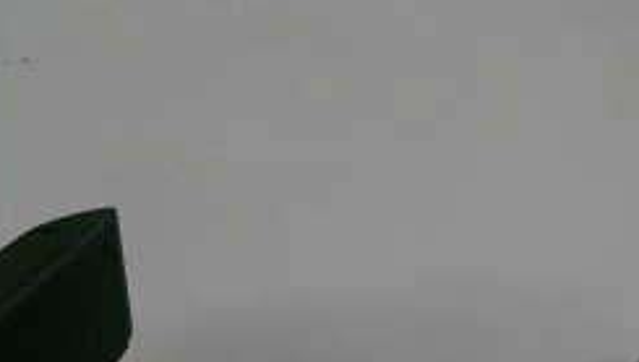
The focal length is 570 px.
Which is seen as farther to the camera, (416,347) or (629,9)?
(629,9)

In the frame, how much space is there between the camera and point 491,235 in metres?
0.218

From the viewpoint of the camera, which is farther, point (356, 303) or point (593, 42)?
point (593, 42)

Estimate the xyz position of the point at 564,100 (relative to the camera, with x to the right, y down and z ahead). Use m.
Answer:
(0.125, -0.041, 0.282)

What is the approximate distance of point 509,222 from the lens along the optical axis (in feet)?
0.731

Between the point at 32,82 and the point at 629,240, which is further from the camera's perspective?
the point at 32,82

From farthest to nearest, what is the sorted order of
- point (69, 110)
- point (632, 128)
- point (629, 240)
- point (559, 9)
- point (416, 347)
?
point (559, 9) → point (632, 128) → point (69, 110) → point (629, 240) → point (416, 347)

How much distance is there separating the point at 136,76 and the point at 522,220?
183mm

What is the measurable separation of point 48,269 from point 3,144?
18.7 centimetres

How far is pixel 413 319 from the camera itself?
0.190 metres

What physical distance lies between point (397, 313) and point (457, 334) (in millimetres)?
22

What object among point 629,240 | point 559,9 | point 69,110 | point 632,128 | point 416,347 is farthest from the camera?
point 559,9

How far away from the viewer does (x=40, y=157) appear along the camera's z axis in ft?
0.759

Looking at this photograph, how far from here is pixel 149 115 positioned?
253mm

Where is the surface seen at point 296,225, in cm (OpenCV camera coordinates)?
(-0.8, 1.7, 21.6)

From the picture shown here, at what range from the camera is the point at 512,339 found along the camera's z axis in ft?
0.611

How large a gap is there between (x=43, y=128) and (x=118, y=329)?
0.180m

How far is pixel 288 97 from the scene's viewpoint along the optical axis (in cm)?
26.8

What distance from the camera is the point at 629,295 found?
202 millimetres

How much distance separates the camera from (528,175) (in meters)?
0.243

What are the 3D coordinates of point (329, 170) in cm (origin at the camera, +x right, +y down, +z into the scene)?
(0.5, -0.4, 23.7)

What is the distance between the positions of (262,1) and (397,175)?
14.5 cm

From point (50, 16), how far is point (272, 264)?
18.6cm
